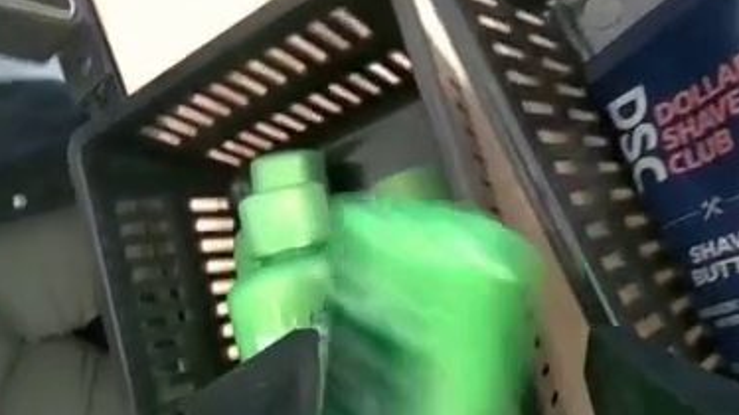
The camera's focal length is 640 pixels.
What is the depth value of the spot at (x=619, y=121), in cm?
14.5 cm
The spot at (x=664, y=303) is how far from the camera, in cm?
12.8 cm
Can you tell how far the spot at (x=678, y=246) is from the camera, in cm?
13.2 cm
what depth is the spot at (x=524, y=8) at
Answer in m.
0.152 m
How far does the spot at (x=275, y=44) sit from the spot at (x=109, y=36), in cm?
13.8 cm
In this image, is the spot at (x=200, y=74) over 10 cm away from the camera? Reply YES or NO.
YES
